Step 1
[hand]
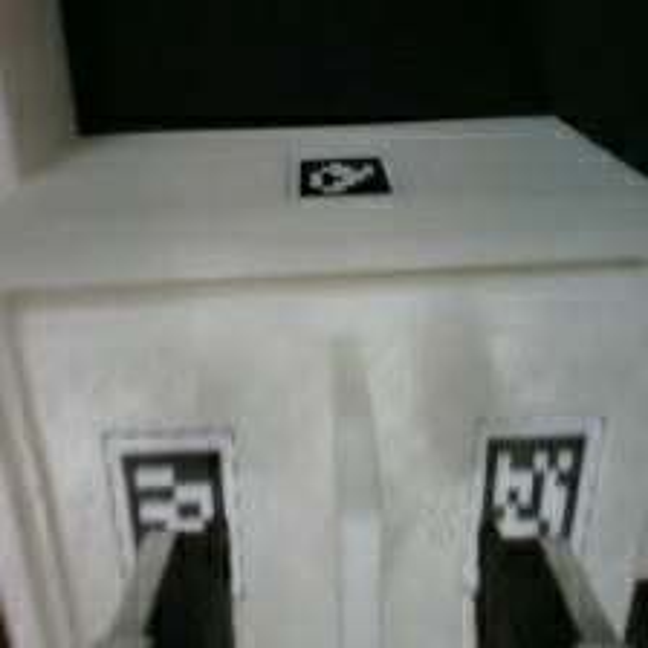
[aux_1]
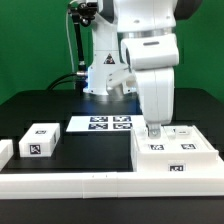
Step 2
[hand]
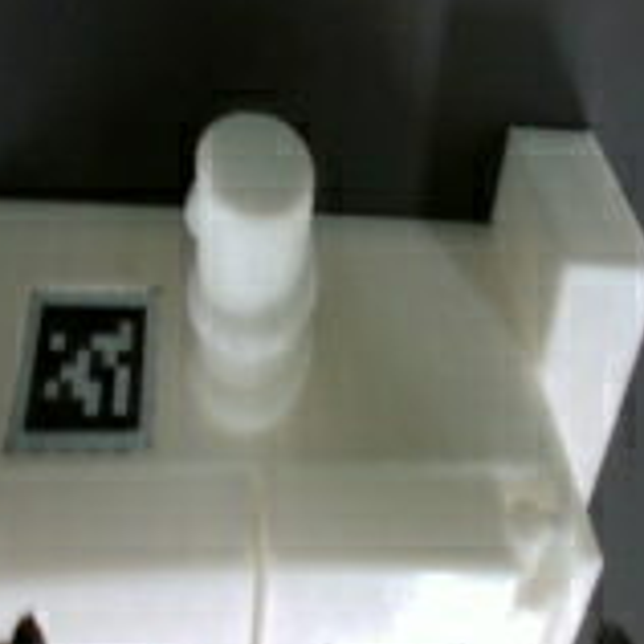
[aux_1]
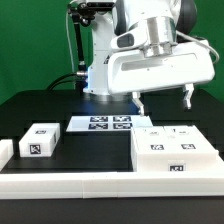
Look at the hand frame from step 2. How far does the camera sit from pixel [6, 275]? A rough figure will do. 0.13 m.
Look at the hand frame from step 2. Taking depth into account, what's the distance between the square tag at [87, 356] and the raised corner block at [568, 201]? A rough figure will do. 0.10 m.
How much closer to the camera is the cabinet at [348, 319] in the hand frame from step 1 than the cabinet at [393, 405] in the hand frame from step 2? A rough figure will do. 0.04 m.
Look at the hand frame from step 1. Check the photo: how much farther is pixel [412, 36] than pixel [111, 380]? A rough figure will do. 0.04 m.
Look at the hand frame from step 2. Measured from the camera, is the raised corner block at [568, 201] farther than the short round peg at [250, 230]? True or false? True.
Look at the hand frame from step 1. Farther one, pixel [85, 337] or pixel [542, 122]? Pixel [542, 122].
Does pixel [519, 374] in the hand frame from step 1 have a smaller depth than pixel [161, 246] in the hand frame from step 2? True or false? True.
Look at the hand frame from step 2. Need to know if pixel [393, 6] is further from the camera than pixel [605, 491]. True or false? False.
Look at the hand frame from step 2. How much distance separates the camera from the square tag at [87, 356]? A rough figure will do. 0.12 m.
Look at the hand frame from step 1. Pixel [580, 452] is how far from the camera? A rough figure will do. 0.09 m.
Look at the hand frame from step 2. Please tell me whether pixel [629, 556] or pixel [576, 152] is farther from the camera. Pixel [629, 556].
